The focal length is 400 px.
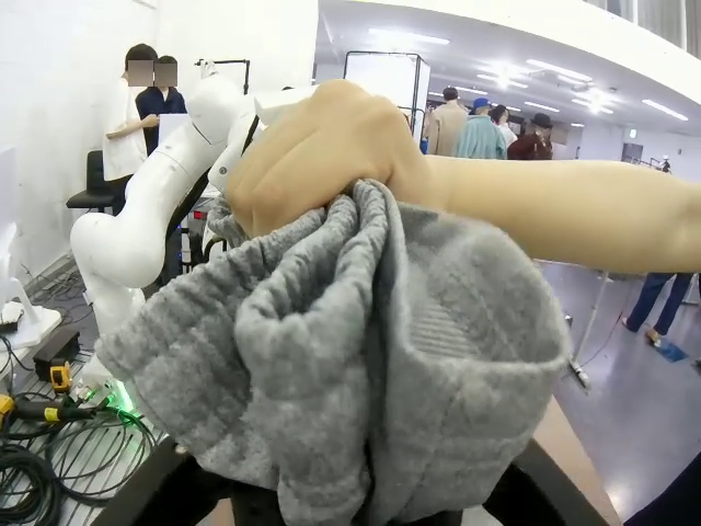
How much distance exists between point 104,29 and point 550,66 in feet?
16.515

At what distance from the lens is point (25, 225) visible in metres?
2.198

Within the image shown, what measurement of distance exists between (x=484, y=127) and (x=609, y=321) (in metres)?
2.091

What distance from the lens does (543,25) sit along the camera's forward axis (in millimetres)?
3159

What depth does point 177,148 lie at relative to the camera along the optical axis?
2.276ft

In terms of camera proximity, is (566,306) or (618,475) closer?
(618,475)

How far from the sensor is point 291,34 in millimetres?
3338

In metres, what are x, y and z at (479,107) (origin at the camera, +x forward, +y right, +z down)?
(3.484, 1.246, -1.586)

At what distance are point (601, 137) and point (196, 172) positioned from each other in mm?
6242

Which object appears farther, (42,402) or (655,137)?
(655,137)

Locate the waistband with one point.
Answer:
(362, 363)

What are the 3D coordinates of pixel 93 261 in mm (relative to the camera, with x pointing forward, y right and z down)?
(595, -451, -18)

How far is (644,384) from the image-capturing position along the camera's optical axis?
1.993m

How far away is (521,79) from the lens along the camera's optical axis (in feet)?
16.301

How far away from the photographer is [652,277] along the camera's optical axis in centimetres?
240.4

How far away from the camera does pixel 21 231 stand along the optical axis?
2.150 m

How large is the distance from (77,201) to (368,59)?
365.3 centimetres

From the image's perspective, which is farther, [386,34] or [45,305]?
[386,34]
